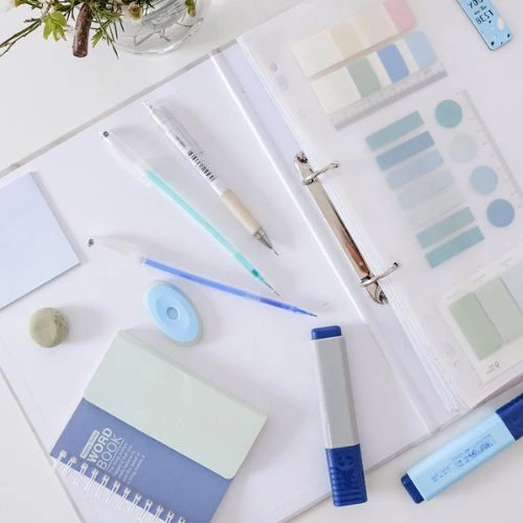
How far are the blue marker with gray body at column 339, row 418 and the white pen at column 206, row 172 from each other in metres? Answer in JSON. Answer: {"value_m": 0.185}
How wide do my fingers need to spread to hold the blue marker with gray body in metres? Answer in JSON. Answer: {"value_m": 0.021}
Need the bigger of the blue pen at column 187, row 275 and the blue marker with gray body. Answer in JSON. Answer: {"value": "blue pen"}
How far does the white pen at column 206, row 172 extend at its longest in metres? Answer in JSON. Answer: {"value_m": 0.132}
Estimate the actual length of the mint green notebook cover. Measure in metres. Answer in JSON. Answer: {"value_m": 0.113}
